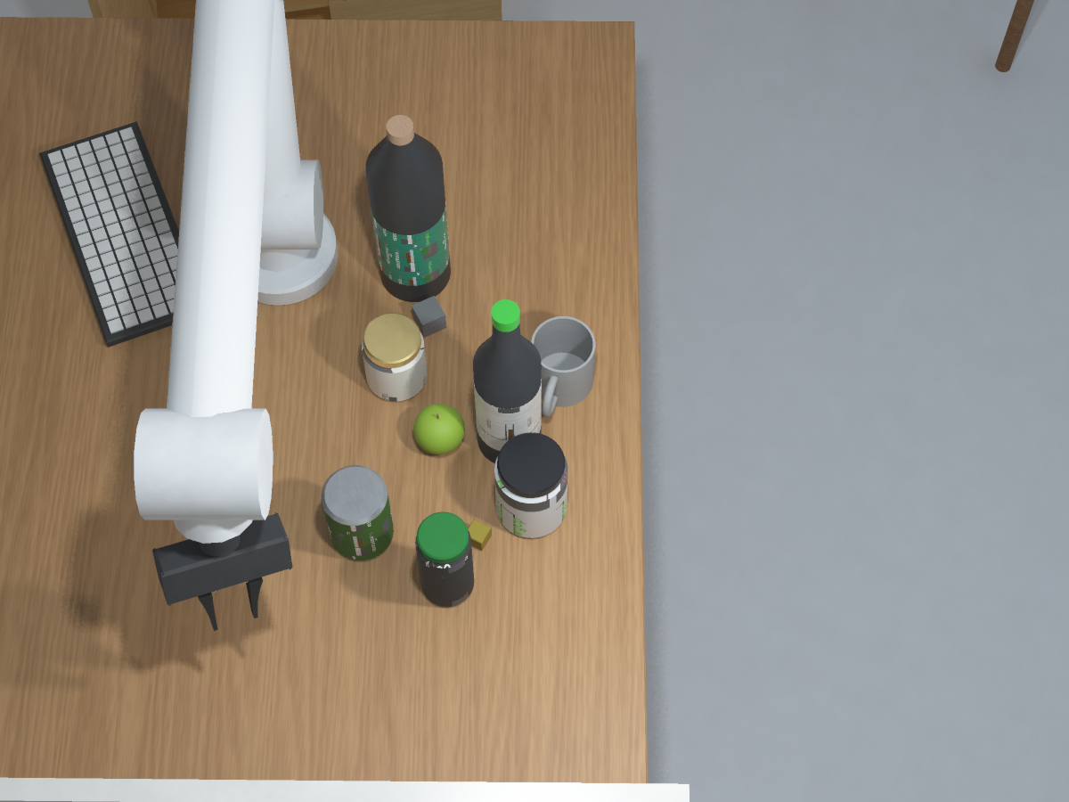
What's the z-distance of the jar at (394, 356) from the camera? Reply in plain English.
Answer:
Somewhere near 2.26 meters.
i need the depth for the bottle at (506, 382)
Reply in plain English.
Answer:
2.13 meters.
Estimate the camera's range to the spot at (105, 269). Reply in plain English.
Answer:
About 2.41 meters from the camera.
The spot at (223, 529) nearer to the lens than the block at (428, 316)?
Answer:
Yes.
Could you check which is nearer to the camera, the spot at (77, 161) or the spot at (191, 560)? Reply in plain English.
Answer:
The spot at (191, 560) is the nearer one.
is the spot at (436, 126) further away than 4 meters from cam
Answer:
No.
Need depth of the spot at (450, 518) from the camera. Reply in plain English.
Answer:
2.12 meters from the camera.
